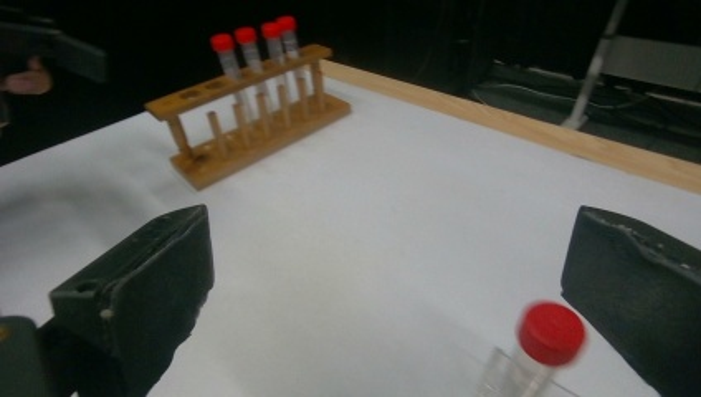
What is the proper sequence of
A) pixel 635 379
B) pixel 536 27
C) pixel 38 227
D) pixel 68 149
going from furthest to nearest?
pixel 536 27 > pixel 68 149 > pixel 38 227 > pixel 635 379

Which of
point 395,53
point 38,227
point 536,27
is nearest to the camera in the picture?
point 38,227

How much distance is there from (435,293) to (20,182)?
492 mm

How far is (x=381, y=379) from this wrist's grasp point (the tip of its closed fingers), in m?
0.170

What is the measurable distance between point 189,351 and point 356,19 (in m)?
1.562

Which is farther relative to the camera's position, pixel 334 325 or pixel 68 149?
pixel 68 149

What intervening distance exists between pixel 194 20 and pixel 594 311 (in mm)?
1183

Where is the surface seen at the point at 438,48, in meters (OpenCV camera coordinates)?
(0.387, -0.648, 1.557)

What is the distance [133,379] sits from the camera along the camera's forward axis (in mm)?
60

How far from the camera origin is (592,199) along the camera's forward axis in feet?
1.170

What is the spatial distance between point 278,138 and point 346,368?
291mm

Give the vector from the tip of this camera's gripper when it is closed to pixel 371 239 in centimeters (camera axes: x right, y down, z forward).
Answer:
(1.1, 3.1, 22.1)

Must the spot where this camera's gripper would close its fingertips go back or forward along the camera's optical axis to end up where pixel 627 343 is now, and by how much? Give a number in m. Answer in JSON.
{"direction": "back", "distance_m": 0.040}

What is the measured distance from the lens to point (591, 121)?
5.309 feet

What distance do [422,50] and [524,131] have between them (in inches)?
47.25

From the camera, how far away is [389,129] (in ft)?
1.571

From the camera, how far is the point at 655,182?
0.371 meters

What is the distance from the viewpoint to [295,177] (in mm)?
410

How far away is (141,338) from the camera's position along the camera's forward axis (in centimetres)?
6.2

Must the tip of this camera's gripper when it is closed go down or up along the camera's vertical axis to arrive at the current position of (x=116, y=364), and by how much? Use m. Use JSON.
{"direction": "down", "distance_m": 0.020}

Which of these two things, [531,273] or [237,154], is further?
[237,154]

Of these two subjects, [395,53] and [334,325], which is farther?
[395,53]

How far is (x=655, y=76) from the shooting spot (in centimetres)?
137.0

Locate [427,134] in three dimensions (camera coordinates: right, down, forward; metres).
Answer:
(0.100, -0.082, 0.465)

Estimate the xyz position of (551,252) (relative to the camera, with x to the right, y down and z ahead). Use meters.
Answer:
(0.175, 0.047, 0.310)

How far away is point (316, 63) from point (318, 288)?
32.2 centimetres

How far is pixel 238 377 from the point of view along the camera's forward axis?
0.794 ft
